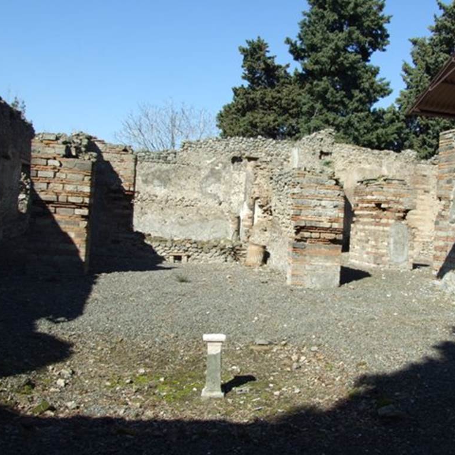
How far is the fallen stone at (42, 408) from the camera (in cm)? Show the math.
Endpoints: (31, 411), (51, 404)
Real size ~ 16.7 cm
Size in the image = sqrt((51 - 31)**2 + (411 - 404)**2) = 21 px
Focal length ~ 520 px
Depth = focal length * real size / size in the image = 520 * 16.7 / 21 = 413.5 cm
